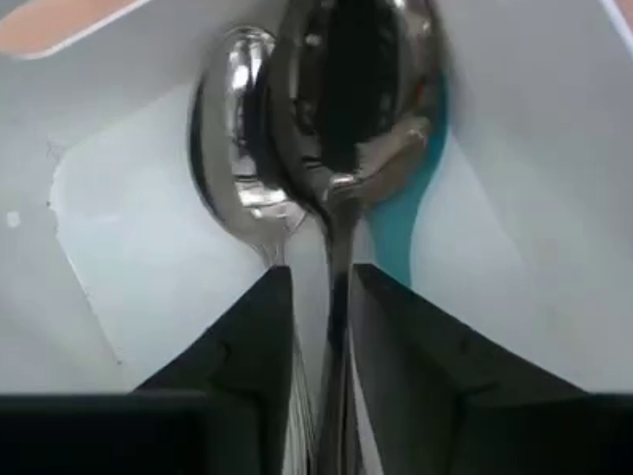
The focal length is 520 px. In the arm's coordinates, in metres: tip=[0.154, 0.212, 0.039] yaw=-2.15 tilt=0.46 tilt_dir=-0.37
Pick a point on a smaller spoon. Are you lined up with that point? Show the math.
Smaller spoon: at (234, 138)
Where the gripper would land: (330, 277)
Gap right in the picture ≈ -0.024 m
Gap up in the picture ≈ 0.037 m
Picture right, in the arm's axes = (cos(yaw), sin(yaw)) = (cos(-2.15), sin(-2.15)) = (-0.547, -0.837)
Picture up, in the arm's axes = (-sin(yaw), cos(yaw)) = (0.837, -0.547)
Move = gap right * picture right + gap up * picture up = -0.024 * (-0.547, -0.837) + 0.037 * (0.837, -0.547) = (0.044, 0.000) m
Target = tip + move = (0.154, 0.212) + (0.044, 0.000) = (0.198, 0.212) m
Length of the move = sqrt(0.044^2 + 0.000^2) = 0.044 m
Lined up (within 0.02 m)? 0.044 >= 0.02, so no
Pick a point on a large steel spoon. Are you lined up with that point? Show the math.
Large steel spoon: at (355, 50)
Where the gripper would land: (330, 277)
Gap right in the picture ≈ 0.007 m
Gap up in the picture ≈ 0.057 m
Picture right, in the arm's axes = (cos(yaw), sin(yaw)) = (cos(-2.15), sin(-2.15)) = (-0.547, -0.837)
Picture up, in the arm's axes = (-sin(yaw), cos(yaw)) = (0.837, -0.547)
Move = gap right * picture right + gap up * picture up = 0.007 * (-0.547, -0.837) + 0.057 * (0.837, -0.547) = (0.044, -0.037) m
Target = tip + move = (0.154, 0.212) + (0.044, -0.037) = (0.198, 0.175) m
Length of the move = sqrt(0.044^2 + (-0.037)^2) = 0.057 m
Lined up (within 0.02 m)? 0.057 >= 0.02, so no
